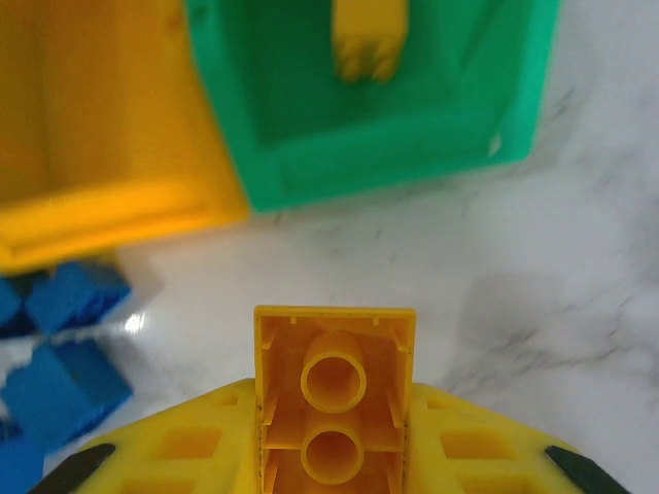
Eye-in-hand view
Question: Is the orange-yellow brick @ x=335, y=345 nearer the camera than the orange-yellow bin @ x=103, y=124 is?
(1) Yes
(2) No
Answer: 1

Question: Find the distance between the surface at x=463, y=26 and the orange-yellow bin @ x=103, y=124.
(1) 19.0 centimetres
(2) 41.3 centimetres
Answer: 1

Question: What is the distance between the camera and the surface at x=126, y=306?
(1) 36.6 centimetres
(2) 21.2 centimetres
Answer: 2

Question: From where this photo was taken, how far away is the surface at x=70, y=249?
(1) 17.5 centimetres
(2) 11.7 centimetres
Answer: 1

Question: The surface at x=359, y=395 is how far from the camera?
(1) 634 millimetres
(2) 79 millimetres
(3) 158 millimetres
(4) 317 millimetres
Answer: 2

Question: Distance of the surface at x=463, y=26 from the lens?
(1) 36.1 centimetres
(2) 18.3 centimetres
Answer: 2

